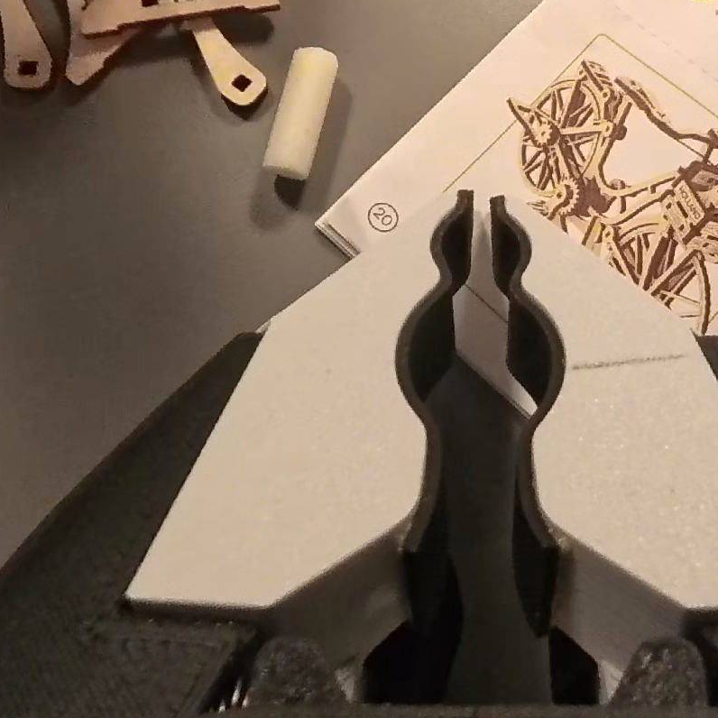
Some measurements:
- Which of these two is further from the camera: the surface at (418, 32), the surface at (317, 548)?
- The surface at (418, 32).
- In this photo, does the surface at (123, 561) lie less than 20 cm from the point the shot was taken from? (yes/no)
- Yes.
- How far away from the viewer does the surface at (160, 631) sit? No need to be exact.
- 7 cm.
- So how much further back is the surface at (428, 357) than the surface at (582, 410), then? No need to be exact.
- 2 cm.
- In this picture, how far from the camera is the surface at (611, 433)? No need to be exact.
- 8 cm.
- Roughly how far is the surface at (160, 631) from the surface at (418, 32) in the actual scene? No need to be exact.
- 13 cm.
